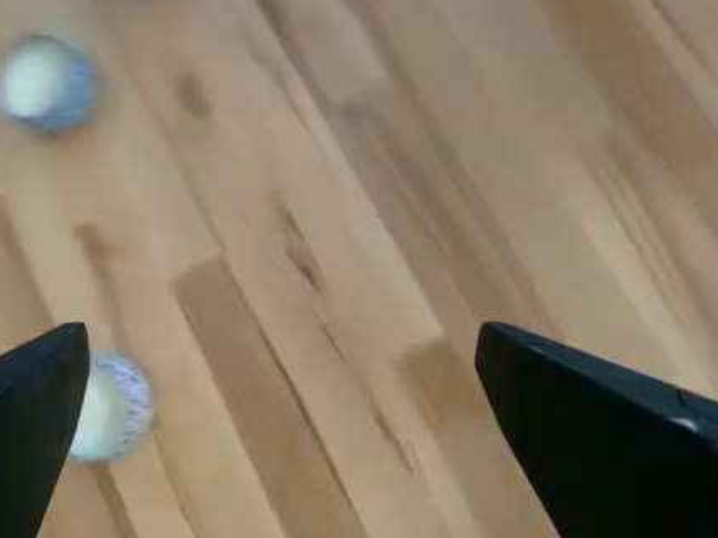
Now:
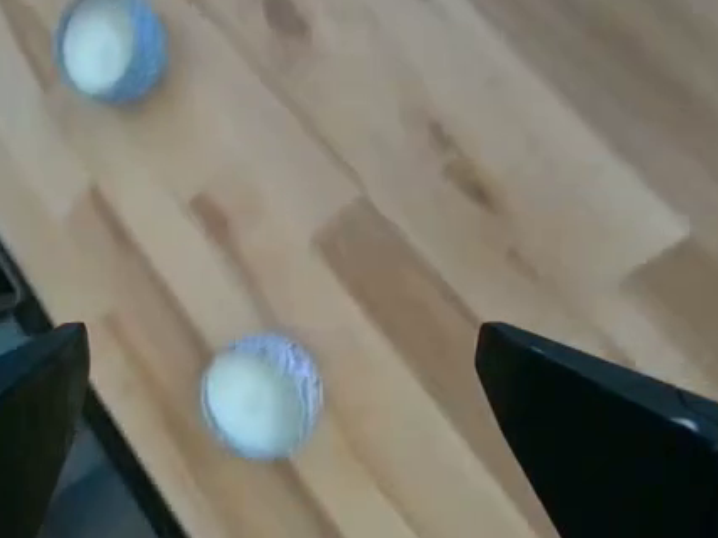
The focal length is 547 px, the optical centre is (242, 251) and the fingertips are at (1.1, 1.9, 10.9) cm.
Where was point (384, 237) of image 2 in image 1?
[230, 292]
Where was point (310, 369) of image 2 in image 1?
[143, 391]
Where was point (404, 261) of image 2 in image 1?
[241, 315]
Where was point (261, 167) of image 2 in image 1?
[146, 212]
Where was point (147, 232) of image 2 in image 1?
[34, 244]
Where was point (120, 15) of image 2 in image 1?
[59, 63]
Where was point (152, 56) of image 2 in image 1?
[78, 103]
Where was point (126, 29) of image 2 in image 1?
[62, 75]
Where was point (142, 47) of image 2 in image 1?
[71, 94]
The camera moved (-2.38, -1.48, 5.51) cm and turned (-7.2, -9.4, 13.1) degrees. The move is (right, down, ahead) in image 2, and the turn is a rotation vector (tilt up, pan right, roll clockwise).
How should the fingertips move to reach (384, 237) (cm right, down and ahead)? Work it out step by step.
In image 1: (230, 292)
Lens distortion: small
Without the rotation = (230, 292) rotated by (7.2, 9.4, -13.1) degrees = (321, 215)
Parallax in x = 321 - 384 = -63 px
Pixels from centre = 321 - 242 = 79 px
Depth = (focal length * move right - pixels from centre * move ahead) / parallax = (547 * (-2.38) - 79 * 5.51) / (-63) = (-1301.86 - 435.29) / (-63) = -1737.15 / (-63) = 27.6 cm
Right of the camera = (x - centre x) * depth / focal length = (384 - 242) * 27.6 / 547 = 7.2 cm
Down from the camera = (y - centre y) * depth / focal length = (237 - 251) * 27.6 / 547 = -0.7 cm
Offset = (right, down, depth) - fingertips = (7.2, -0.7, 27.6) - (1.1, 1.9, 10.9) = (6.1, -2.6, 16.7) cm
Between the fingers? no
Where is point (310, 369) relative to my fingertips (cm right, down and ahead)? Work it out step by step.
In image 1: (143, 391)
Lens distortion: small
Without the rotation = (143, 391) rotated by (7.2, 9.4, -13.1) degrees = (260, 327)
Parallax in x = 260 - 310 = -50 px
Pixels from centre = 260 - 242 = 18 px
Depth = (focal length * move right - pixels from centre * move ahead) / parallax = (547 * (-2.38) - 18 * 5.51) / (-50) = (-1301.86 - 99.18) / (-50) = -1401.04 / (-50) = 28.0 cm
Right of the camera = (x - centre x) * depth / focal length = (310 - 242) * 28.0 / 547 = 3.5 cm
Down from the camera = (y - centre y) * depth / focal length = (369 - 251) * 28.0 / 547 = 6.0 cm
Offset = (right, down, depth) - fingertips = (3.5, 6.0, 28.0) - (1.1, 1.9, 10.9) = (2.4, 4.1, 17.1) cm
Between the fingers? no
